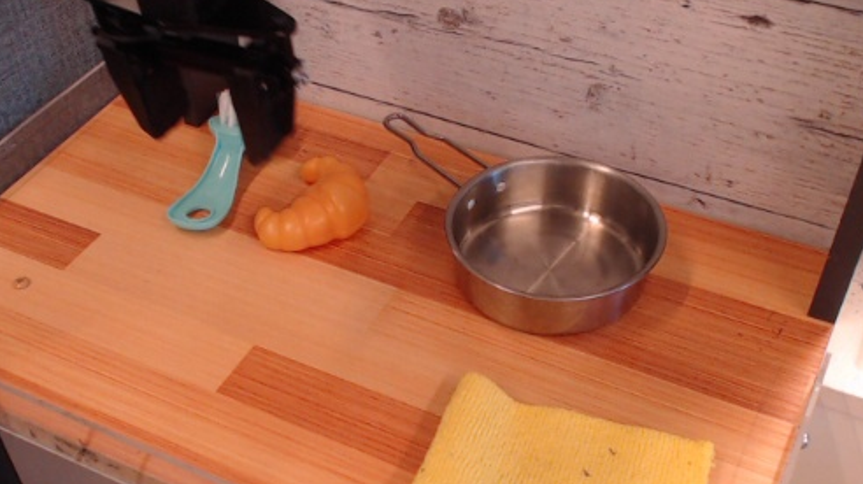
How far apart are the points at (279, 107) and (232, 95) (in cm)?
3.1
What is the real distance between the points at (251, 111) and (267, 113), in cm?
0.6
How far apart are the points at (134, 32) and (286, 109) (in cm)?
7.1
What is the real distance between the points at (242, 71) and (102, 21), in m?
0.079
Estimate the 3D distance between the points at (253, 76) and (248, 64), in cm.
0.6
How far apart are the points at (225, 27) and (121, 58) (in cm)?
5.9
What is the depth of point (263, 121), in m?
0.433
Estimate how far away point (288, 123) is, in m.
0.459
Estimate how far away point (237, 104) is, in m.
0.430
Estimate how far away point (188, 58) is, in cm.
43.9
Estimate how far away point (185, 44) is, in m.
0.438
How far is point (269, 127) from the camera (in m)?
0.451
